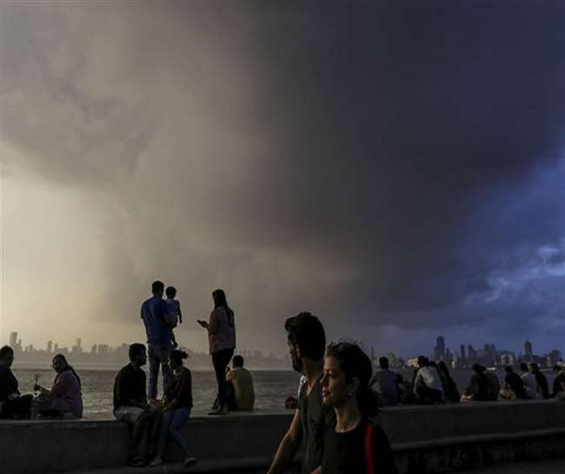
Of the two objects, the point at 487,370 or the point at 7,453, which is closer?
the point at 7,453

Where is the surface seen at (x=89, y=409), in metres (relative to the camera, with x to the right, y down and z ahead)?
(-20.16, 18.09, 54.94)

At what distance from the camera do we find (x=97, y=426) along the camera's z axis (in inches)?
281

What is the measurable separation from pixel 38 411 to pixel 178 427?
2.34 meters

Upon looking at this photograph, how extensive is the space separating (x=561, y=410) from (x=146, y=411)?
10.8 metres

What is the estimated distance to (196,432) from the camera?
7930mm

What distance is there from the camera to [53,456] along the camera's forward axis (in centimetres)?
675

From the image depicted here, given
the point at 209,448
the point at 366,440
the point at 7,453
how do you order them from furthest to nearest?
the point at 209,448 → the point at 7,453 → the point at 366,440

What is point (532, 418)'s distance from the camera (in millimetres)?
12578

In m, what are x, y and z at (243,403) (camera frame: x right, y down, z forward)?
(-0.72, 3.12, 9.81)

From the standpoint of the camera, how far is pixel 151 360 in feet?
31.9

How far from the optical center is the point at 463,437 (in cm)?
1098

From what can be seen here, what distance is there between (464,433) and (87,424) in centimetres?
796

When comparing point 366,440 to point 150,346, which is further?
point 150,346

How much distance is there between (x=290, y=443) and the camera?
3822 mm

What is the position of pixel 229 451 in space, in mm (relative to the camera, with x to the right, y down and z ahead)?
(-827, 3333, 8164)

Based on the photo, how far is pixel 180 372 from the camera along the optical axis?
7.96m

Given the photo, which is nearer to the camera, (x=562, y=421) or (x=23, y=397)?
(x=23, y=397)

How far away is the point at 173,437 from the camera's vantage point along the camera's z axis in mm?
7477

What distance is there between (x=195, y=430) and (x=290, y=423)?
1.77 m

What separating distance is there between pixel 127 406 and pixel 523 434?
8.83m

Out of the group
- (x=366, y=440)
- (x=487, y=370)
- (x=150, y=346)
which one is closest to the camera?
(x=366, y=440)

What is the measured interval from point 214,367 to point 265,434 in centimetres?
149
